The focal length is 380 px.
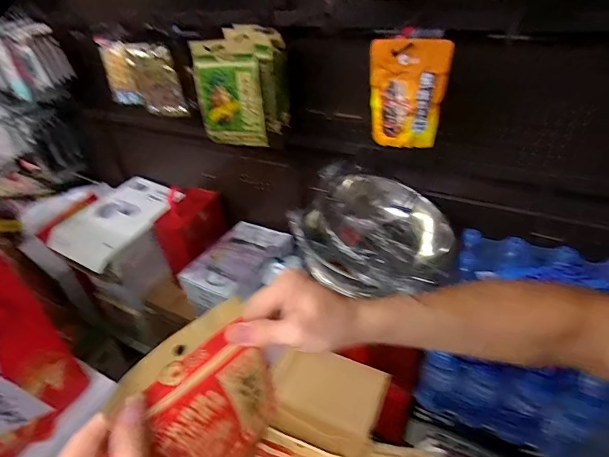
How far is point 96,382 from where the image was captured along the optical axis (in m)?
0.872

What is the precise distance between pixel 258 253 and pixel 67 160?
3.272ft

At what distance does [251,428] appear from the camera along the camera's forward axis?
1.326 ft

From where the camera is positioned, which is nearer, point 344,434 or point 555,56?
point 344,434

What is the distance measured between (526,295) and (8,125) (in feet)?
6.114

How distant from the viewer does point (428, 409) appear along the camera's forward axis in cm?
115.4

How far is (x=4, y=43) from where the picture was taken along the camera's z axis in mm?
1166

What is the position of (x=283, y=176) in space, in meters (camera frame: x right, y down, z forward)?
(-0.080, -0.192, 1.404)

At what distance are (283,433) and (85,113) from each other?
1455mm

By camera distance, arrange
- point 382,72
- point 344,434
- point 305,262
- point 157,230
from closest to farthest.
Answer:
point 344,434 < point 382,72 < point 305,262 < point 157,230

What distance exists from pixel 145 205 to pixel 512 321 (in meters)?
1.526

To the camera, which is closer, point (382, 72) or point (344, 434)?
point (344, 434)

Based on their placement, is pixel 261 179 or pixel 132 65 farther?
pixel 261 179

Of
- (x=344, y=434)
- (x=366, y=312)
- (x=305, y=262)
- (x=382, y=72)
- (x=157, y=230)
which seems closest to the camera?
(x=366, y=312)

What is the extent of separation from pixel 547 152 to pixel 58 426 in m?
1.259

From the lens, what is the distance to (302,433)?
1.817ft

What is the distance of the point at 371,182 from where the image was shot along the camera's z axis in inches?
43.63

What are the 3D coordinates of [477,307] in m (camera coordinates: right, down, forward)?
(0.164, 0.075, 0.357)

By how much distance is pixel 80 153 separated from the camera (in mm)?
1663

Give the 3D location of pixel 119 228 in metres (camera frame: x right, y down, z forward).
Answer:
(-0.744, -0.001, 1.514)

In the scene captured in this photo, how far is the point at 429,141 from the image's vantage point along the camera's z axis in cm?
79.2

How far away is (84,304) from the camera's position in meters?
1.680

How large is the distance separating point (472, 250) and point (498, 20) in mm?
540
